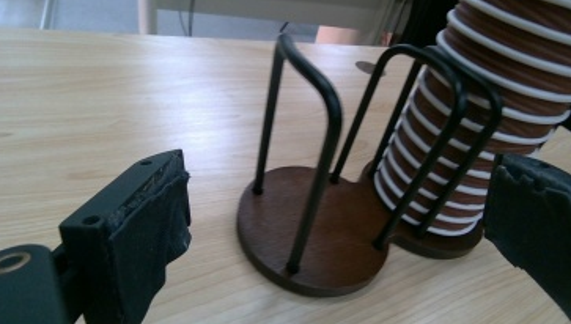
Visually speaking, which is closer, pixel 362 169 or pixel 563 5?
pixel 563 5

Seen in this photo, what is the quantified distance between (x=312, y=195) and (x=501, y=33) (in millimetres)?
124

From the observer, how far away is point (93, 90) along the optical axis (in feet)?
1.043

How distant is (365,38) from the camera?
1.889 m

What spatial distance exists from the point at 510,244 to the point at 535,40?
0.123m

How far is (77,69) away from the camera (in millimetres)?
339

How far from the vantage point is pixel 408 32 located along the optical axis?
4.925 feet

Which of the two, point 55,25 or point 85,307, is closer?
point 85,307

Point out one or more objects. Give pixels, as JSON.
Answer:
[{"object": "black wire cup holder", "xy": [315, 225]}]

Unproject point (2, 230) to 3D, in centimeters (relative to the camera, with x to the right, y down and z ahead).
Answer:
(-15.8, 3.8, 19.6)

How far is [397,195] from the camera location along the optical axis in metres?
0.241

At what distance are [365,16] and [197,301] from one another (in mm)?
1846

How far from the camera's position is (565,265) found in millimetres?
69

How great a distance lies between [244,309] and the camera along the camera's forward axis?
189 mm

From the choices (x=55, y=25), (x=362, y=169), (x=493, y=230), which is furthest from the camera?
(x=55, y=25)

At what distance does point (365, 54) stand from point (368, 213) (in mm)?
379

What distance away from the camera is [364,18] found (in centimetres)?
176.5

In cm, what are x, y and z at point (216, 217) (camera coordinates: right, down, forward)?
(-4.7, 3.8, 23.4)
